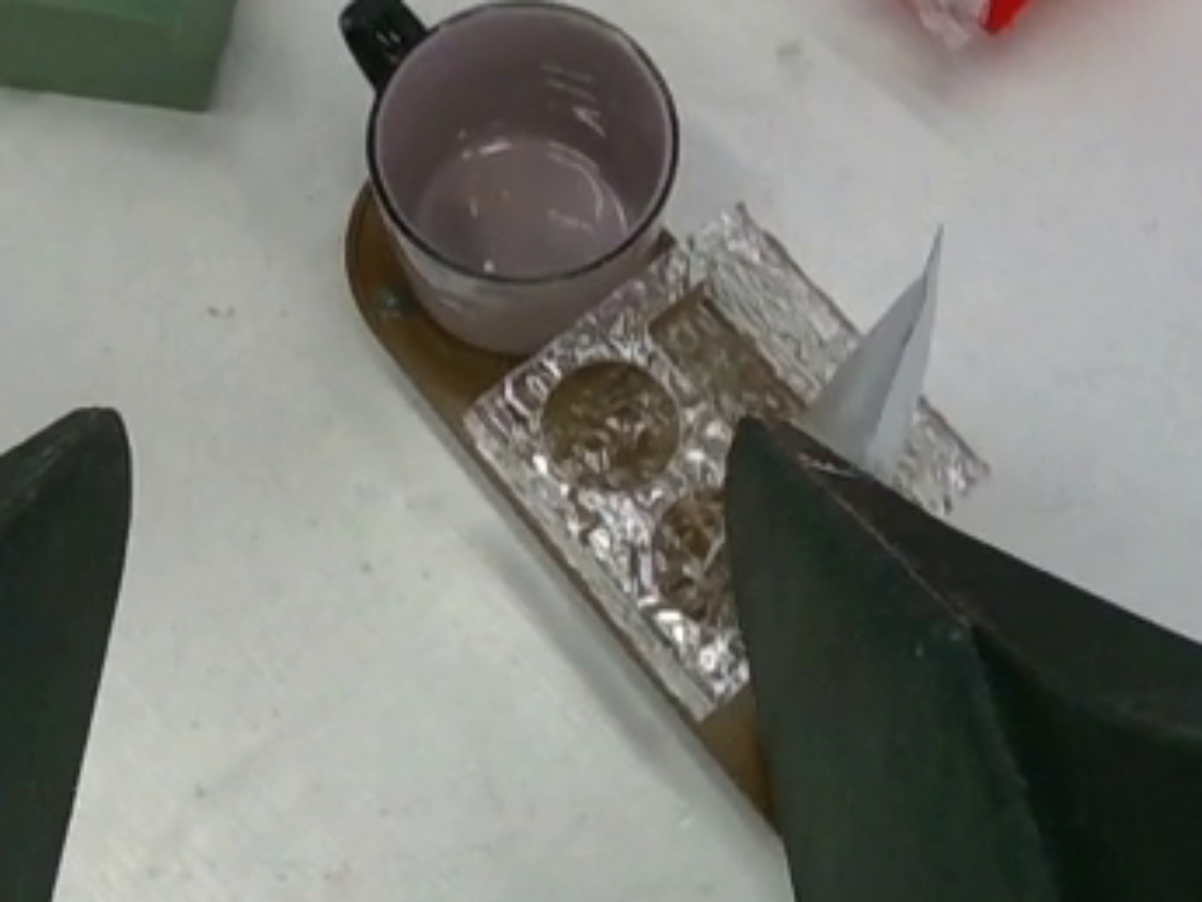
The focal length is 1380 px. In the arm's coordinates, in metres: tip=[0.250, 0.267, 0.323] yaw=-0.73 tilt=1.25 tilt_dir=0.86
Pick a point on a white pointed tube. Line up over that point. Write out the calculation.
White pointed tube: pixel (893, 353)
Going straight down, the gripper lands at: (497, 699)
Gap right in the image ≈ 0.089 m
Gap up in the image ≈ 0.052 m
Image right, in the arm's axes = (cos(yaw), sin(yaw)) = (cos(-0.73), sin(-0.73)) = (0.745, -0.667)
Image up, in the arm's axes = (-sin(yaw), cos(yaw)) = (0.667, 0.745)
Move = gap right * image right + gap up * image up = 0.089 * (0.745, -0.667) + 0.052 * (0.667, 0.745) = (0.101, -0.021) m
New position = tip + move = (0.250, 0.267) + (0.101, -0.021) = (0.351, 0.246) m
Length of the move = sqrt(0.101^2 + (-0.021)^2) = 0.103 m
Lined up before moving (within 0.02 m)? 0.103 >= 0.02, so no
